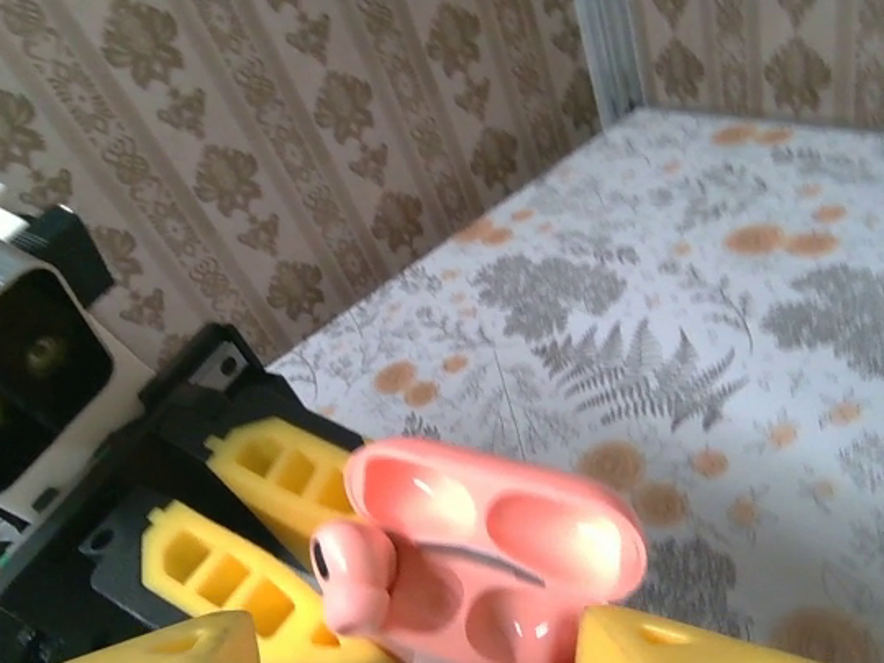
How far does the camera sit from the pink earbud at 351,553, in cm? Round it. 12
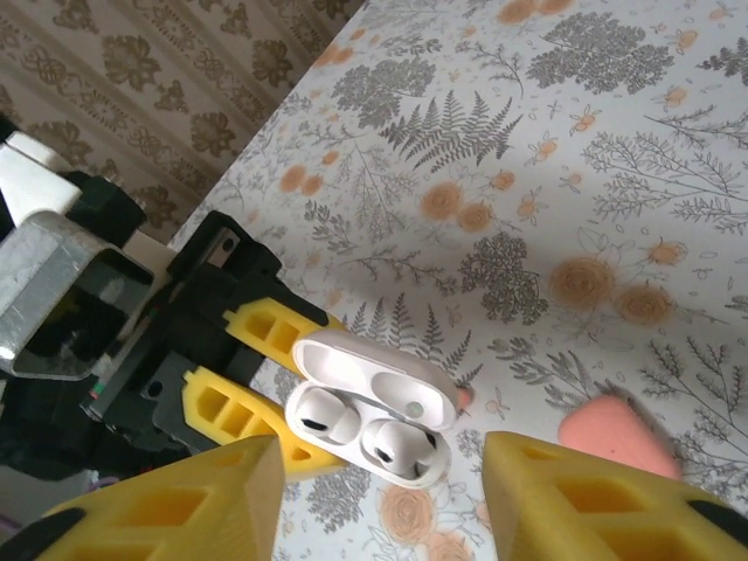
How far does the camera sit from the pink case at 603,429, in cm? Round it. 25
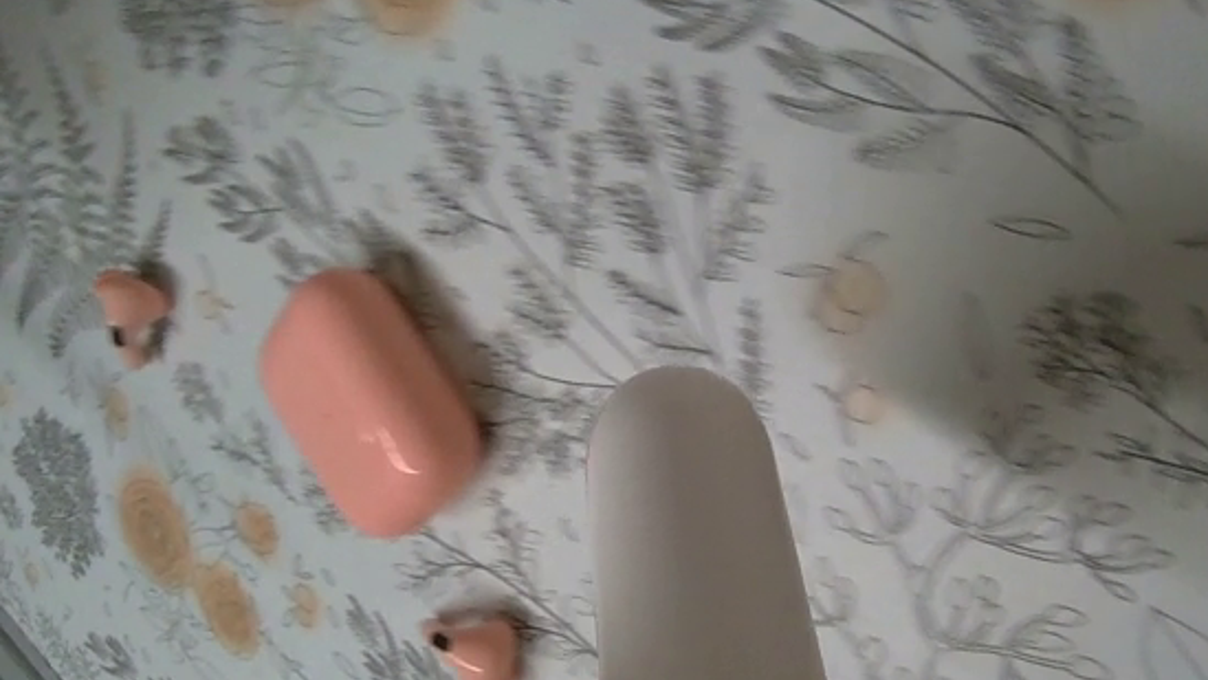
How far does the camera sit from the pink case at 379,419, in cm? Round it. 18
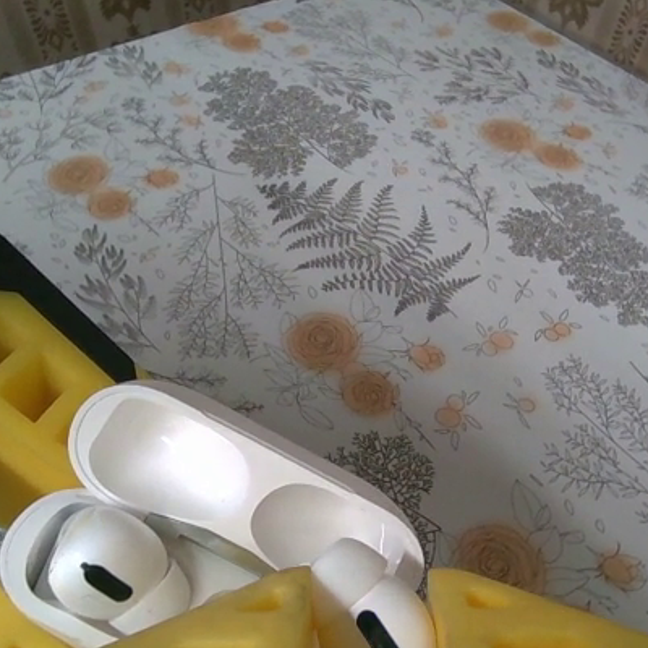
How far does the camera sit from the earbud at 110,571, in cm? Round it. 9
